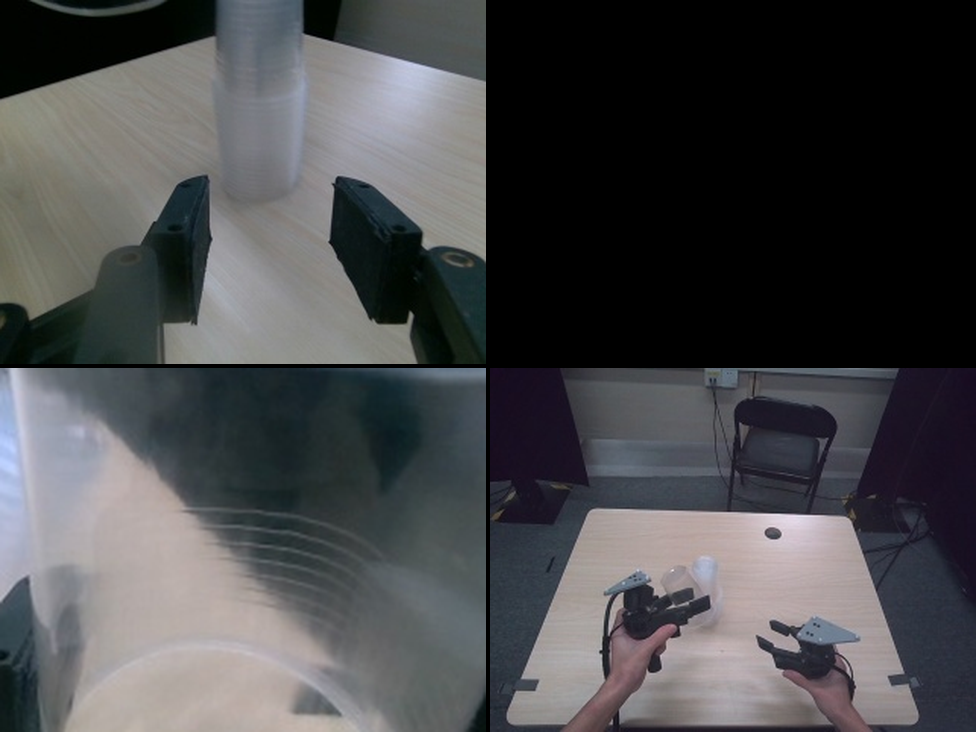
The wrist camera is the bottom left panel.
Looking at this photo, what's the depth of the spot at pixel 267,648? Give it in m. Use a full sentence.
The spot at pixel 267,648 has a depth from the camera of 0.064 m.

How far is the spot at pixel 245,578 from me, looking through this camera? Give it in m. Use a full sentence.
From where the picture was taken, the spot at pixel 245,578 is about 0.061 m away.

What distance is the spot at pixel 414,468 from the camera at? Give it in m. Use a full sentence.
The spot at pixel 414,468 appears at a camera distance of 0.056 m.

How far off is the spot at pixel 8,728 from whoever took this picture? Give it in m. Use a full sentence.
As far as I can tell, the spot at pixel 8,728 is 0.069 m from the camera.

